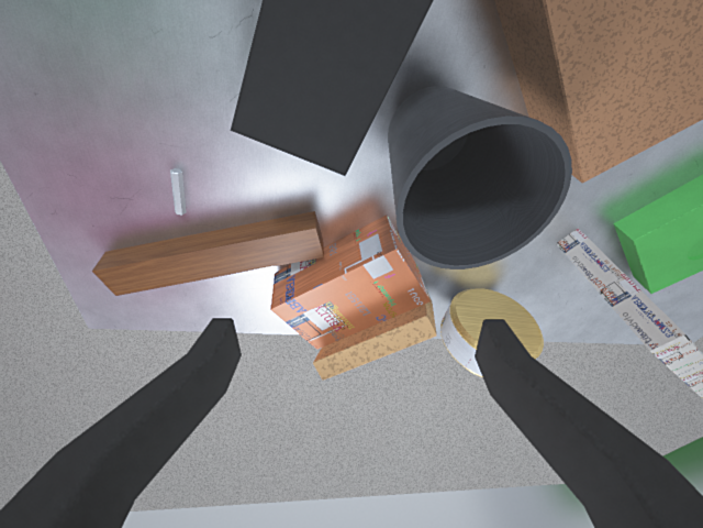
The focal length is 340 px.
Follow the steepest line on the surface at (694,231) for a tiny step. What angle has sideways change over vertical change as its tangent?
90°
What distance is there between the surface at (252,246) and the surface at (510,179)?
17.6 centimeters
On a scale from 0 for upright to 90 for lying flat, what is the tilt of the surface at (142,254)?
0°
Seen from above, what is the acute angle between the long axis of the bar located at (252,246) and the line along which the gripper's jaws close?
9°
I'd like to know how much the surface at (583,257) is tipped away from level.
90°
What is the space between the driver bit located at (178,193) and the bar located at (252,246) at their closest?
2.1 centimeters
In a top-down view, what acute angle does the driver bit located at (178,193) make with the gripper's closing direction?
76°
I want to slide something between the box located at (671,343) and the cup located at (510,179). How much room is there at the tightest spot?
12.9 centimeters
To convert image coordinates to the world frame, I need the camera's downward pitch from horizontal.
48°
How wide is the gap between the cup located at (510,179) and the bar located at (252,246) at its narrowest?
6.7 centimeters
